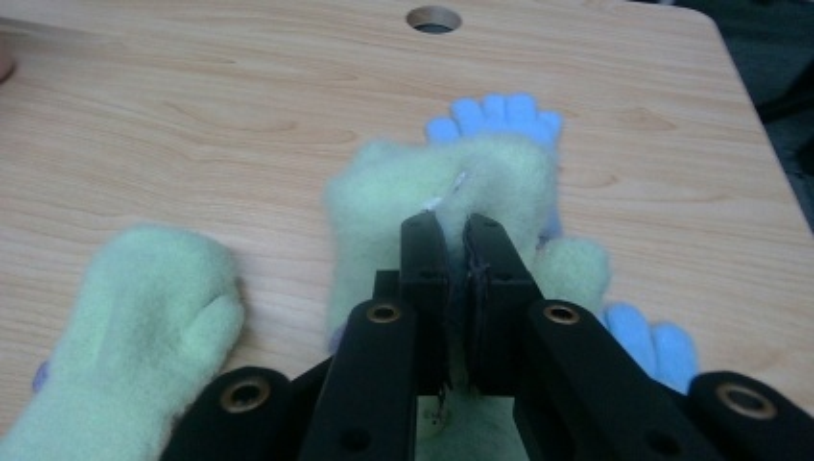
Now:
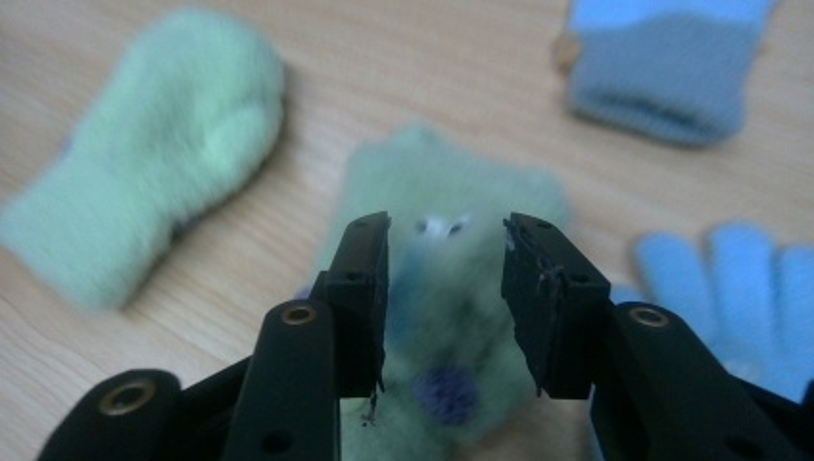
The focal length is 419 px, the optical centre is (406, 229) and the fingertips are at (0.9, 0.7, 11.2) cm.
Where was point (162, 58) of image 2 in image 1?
[129, 278]
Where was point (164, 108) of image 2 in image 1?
[143, 321]
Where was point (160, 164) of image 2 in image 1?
[150, 370]
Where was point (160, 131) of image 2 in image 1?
[144, 342]
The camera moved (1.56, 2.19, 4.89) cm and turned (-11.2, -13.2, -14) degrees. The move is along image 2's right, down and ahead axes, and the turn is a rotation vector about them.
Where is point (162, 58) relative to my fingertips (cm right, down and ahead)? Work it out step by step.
Match in image 1: (129, 278)
Lens distortion: small
With the camera's turn undone = (129, 278) rotated by (11.2, 13.2, 14) degrees = (255, 145)
Parallax in x = 255 - 162 = 93 px
Pixels from centre = 255 - 406 = -151 px
Depth = (focal length · move right - pixels from centre · move ahead) / parallax = (419 · 1.56 - (-151) · 4.89) / 93 = (653.64 - (-738.39)) / 93 = 1392.03 / 93 = 15.0 cm
Right of the camera ≈ -8.9 cm
Down from the camera ≈ -6.2 cm
From the fingertips = (right, down, depth) - fingertips = (-8.9, -6.2, 15.0) - (0.9, 0.7, 11.2) = (-9.8, -6.9, 3.8) cm
Between the fingers? no
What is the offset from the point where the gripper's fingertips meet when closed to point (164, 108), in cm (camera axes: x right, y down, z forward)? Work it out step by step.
Match in image 1: (143, 321)
Lens distortion: small
With the camera's turn undone = (143, 321) rotated by (11.2, 13.2, 14) degrees = (261, 185)
Parallax in x = 261 - 164 = 97 px
Pixels from centre = 261 - 406 = -145 px
Depth = (focal length · move right - pixels from centre · move ahead) / parallax = (419 · 1.56 - (-145) · 4.89) / 97 = (653.64 - (-709.05)) / 97 = 1362.69 / 97 = 14.0 cm
Right of the camera = (x - centre x) · depth / focal length = (164 - 406) · 14.0 / 419 = -8.1 cm
Down from the camera = (y - centre y) · depth / focal length = (108 - 229) · 14.0 / 419 = -4.0 cm
From the fingertips = (right, down, depth) - fingertips = (-8.1, -4.0, 14.0) - (0.9, 0.7, 11.2) = (-9.0, -4.7, 2.8) cm
Between the fingers? no
